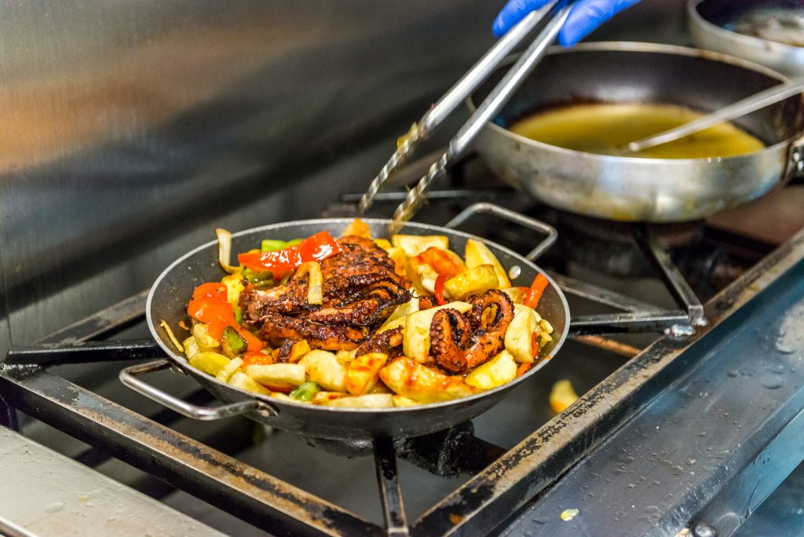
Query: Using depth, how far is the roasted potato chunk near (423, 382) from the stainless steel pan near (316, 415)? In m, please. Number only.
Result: 0.073
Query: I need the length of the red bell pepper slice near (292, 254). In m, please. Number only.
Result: 0.073
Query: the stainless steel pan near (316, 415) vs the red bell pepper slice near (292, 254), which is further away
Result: red bell pepper slice
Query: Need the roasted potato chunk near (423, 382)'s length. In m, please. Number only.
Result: 0.062
